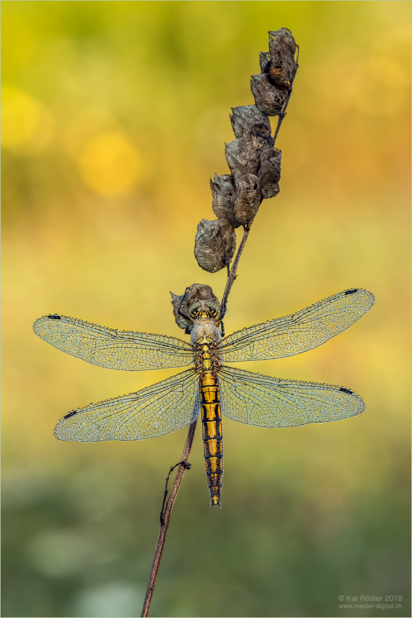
depth of the dragonfly - 15.1 cm
length (the dragonfly) - 7.9 cm
